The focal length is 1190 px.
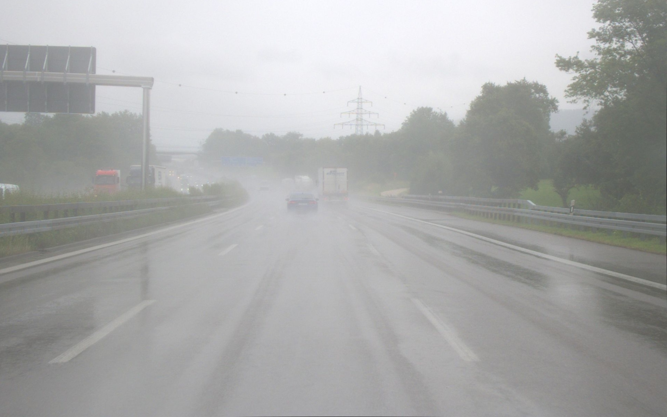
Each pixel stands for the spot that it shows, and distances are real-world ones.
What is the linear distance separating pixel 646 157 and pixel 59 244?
52.2 m

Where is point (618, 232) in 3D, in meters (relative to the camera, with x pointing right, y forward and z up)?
(9.21, 38.22, -0.92)

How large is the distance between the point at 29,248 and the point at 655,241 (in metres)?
16.8

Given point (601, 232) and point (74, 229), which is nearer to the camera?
point (74, 229)

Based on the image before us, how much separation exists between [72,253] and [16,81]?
41.8m

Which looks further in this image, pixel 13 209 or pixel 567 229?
pixel 567 229

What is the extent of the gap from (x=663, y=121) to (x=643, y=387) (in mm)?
68565

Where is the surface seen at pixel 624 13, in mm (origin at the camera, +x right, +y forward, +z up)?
(17051, 69156, 11023)

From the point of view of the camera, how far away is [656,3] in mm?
66166

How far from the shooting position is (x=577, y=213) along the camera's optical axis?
1680 inches

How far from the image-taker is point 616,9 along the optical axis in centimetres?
6925

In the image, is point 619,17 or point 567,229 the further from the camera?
point 619,17

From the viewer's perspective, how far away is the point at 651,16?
218 feet

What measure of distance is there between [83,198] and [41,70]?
1172 inches

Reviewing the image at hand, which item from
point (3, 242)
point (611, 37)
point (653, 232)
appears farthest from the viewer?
point (611, 37)

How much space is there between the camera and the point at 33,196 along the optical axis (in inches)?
1462

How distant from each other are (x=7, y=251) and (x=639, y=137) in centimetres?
5545

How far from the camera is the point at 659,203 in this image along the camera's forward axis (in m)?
54.2

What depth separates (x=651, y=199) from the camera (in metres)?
54.5

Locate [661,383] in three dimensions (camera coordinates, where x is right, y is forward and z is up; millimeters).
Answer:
(2634, 9485, -1416)

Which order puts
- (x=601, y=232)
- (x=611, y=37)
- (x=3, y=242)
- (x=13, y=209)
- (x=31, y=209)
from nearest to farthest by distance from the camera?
1. (x=3, y=242)
2. (x=13, y=209)
3. (x=31, y=209)
4. (x=601, y=232)
5. (x=611, y=37)

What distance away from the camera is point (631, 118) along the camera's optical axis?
7433 centimetres

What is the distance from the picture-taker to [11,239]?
2710 cm
